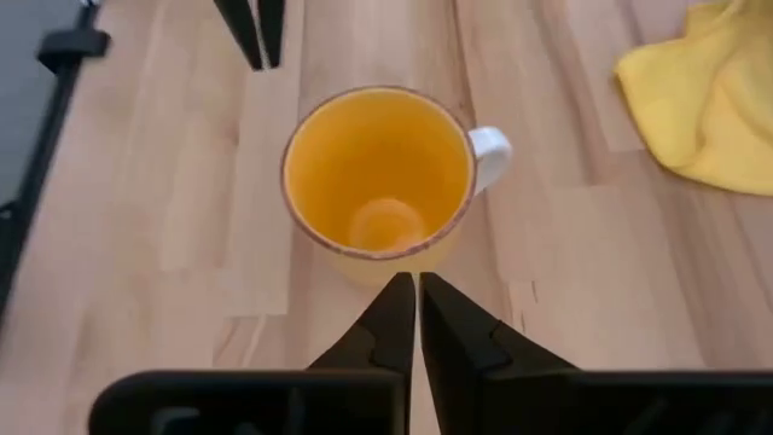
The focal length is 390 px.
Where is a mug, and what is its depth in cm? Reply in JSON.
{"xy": [358, 144], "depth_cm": 20.7}
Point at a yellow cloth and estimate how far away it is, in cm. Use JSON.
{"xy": [696, 79], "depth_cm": 29.6}
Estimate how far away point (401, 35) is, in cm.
33.7
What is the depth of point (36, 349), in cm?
25.4
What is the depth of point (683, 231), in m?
0.261
